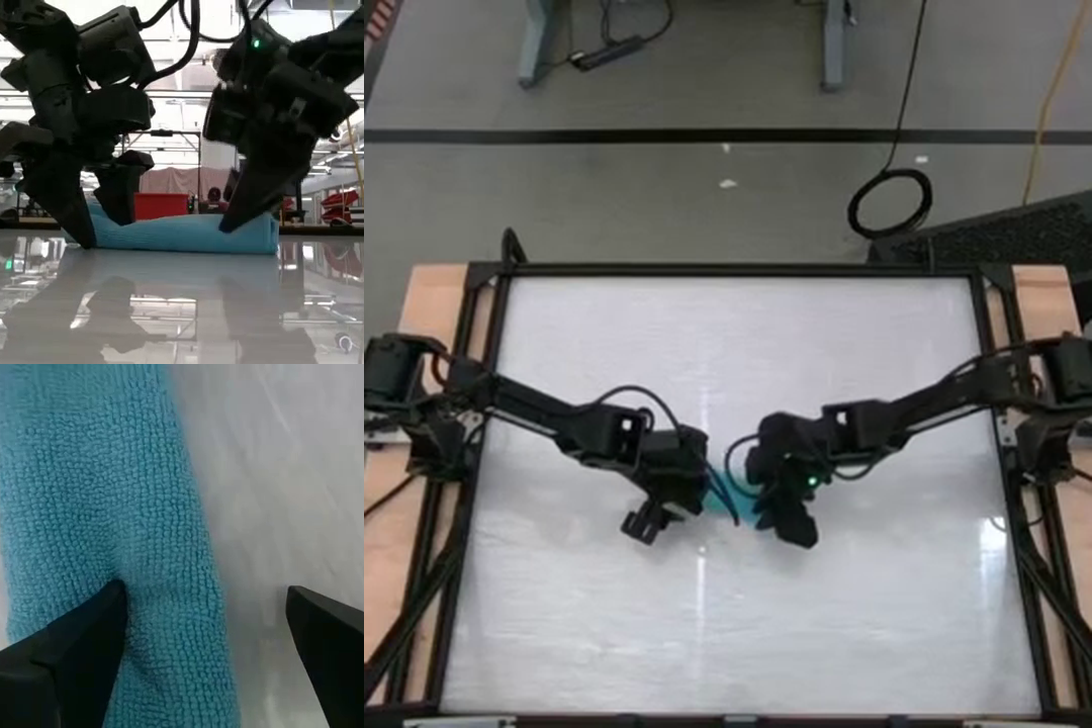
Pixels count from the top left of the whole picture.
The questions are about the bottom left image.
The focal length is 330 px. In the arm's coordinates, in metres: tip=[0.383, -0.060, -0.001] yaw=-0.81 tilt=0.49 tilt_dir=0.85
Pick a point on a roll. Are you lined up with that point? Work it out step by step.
Roll: at (96, 496)
Going straight down, the gripper lands at: (209, 606)
Error right in the image ≈ -0.039 m
Error up in the image ≈ 0.037 m
Image right, in the arm's axes = (cos(yaw), sin(yaw)) = (cos(-0.81), sin(-0.81)) = (0.689, -0.724)
Image up, in the arm's axes = (-sin(yaw), cos(yaw)) = (0.724, 0.689)
Move = error right × image right + error up × image up = -0.039 × (0.689, -0.724) + 0.037 × (0.724, 0.689) = (0.000, 0.054) m
Target = tip + move = (0.383, -0.060) + (0.000, 0.054) = (0.383, -0.006) m
Length of the move = √(0.000² + 0.054²) = 0.054 m
Lined up (within 0.02 m)? 0.054 ≥ 0.02, so no
